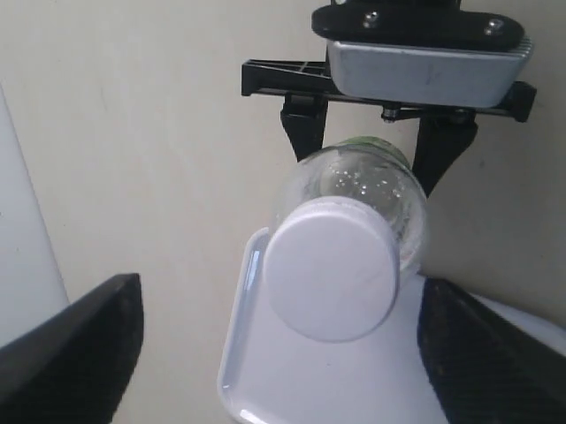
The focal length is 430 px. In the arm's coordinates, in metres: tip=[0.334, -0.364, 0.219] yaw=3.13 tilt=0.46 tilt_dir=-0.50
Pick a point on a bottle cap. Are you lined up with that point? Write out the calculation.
Bottle cap: at (331, 261)
Spot straight below the gripper: (299, 297)
Gap right in the image: about 0.009 m
Gap up in the image: about 0.012 m
Image right, in the arm's axes = (cos(yaw), sin(yaw)) = (cos(3.13), sin(3.13)) = (-1.000, 0.012)
Image up, in the arm's axes = (-sin(yaw), cos(yaw)) = (-0.012, -1.000)
Move = gap right * image right + gap up * image up = 0.009 * (-1.000, 0.012) + 0.012 * (-0.012, -1.000) = (-0.009, -0.012) m
New position = tip + move = (0.334, -0.364) + (-0.009, -0.012) = (0.325, -0.376) m
Distance to move = sqrt((-0.009)^2 + (-0.012)^2) = 0.015 m
Lined up (within 0.02 m)? 0.015 < 0.02, so yes
